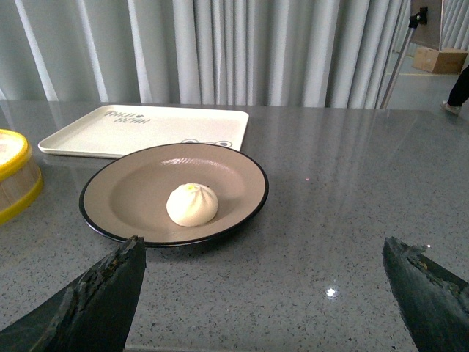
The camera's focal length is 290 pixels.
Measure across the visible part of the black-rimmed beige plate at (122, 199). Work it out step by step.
True size ~ 21.1 cm
Edge pixels: (80, 203), (267, 186)
Apparent size = sqrt((267 - 80)**2 + (203 - 186)**2) = 188 px
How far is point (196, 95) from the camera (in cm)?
78.4
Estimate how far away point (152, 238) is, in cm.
27.3
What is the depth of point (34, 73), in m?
0.800
